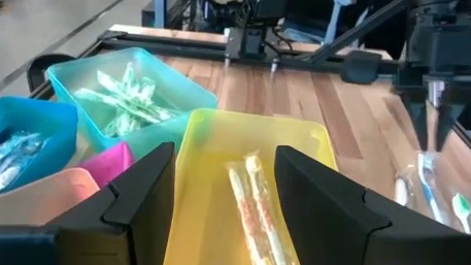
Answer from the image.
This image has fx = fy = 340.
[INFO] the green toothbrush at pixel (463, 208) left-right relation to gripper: right
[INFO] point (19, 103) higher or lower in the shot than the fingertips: higher
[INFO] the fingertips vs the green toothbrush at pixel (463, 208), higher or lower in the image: higher
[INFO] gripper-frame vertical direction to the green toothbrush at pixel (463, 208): down
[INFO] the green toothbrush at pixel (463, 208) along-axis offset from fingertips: 24 centimeters
